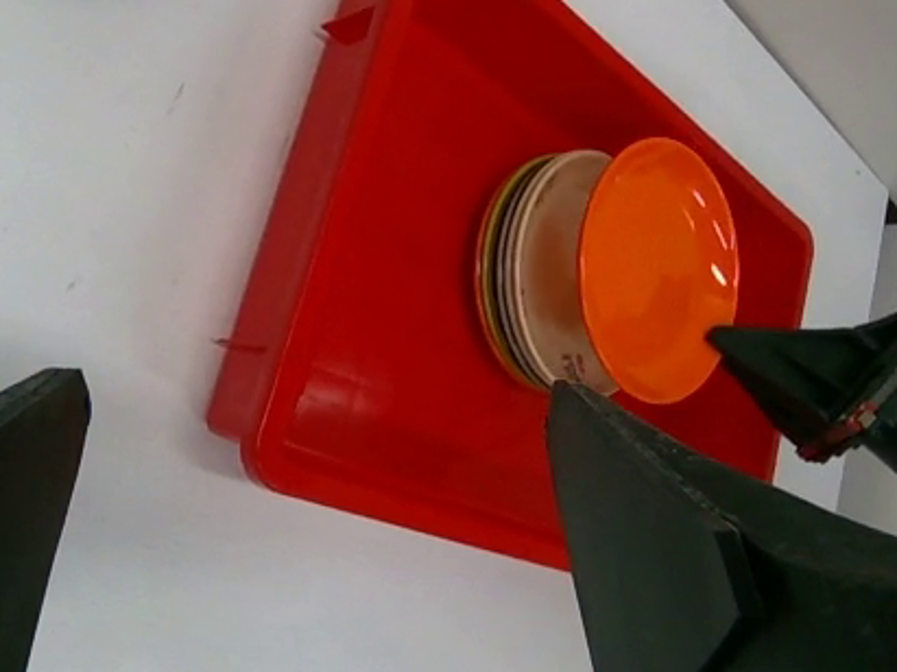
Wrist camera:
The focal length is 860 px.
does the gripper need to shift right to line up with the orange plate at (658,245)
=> yes
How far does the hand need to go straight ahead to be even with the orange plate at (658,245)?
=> 26.5 cm
